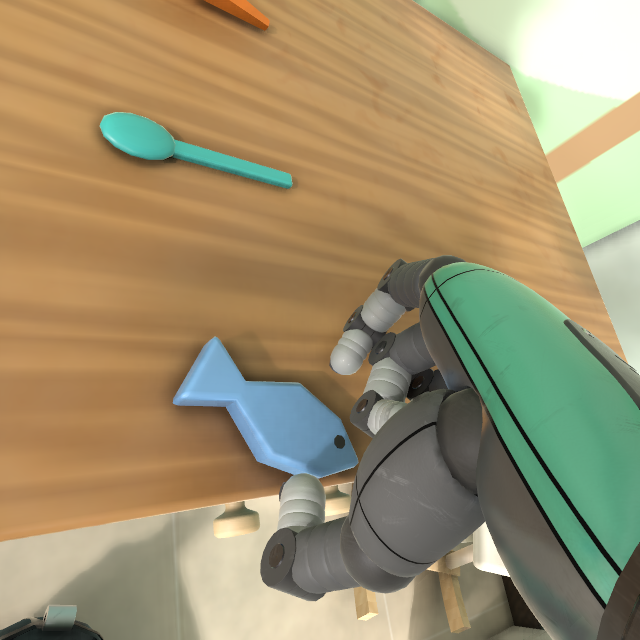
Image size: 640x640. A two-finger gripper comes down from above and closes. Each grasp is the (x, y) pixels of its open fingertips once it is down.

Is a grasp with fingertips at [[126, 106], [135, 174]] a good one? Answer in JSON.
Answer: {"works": true}

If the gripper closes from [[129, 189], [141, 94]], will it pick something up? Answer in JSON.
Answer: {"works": true}

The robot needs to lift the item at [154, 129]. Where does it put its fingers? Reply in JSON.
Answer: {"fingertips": [[141, 184], [156, 108]]}

